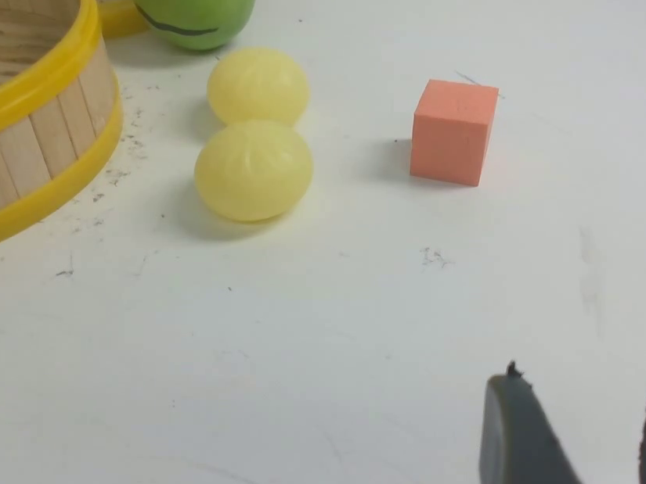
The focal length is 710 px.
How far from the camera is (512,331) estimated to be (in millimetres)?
288

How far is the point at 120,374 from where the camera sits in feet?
0.907

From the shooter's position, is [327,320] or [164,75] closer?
[327,320]

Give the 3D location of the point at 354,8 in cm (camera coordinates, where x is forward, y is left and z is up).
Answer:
(51.2, -2.2, 16.7)

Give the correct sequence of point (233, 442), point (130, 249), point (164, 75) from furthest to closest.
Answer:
point (164, 75) > point (130, 249) > point (233, 442)

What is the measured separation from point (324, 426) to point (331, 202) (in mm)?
129

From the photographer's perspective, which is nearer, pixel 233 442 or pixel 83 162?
pixel 233 442

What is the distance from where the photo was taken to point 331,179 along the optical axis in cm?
36.5

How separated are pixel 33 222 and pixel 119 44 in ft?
0.605

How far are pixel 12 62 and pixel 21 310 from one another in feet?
0.561

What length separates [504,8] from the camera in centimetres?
50.5

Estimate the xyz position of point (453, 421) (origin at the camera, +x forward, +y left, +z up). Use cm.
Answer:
(25.8, -4.7, -6.5)

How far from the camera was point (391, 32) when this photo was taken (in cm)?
48.3

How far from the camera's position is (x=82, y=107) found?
1.143 feet

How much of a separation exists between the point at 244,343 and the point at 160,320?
1.55 inches

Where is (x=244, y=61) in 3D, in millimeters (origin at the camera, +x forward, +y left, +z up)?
(376, 41, 95)

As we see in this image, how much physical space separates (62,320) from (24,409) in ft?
0.145

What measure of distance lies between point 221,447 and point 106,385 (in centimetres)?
5.5

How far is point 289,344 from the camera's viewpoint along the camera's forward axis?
28.6 centimetres

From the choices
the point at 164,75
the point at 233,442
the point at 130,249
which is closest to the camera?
the point at 233,442

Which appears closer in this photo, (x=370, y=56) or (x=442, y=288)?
(x=442, y=288)

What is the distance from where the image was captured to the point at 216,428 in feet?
0.843

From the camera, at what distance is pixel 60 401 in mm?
267
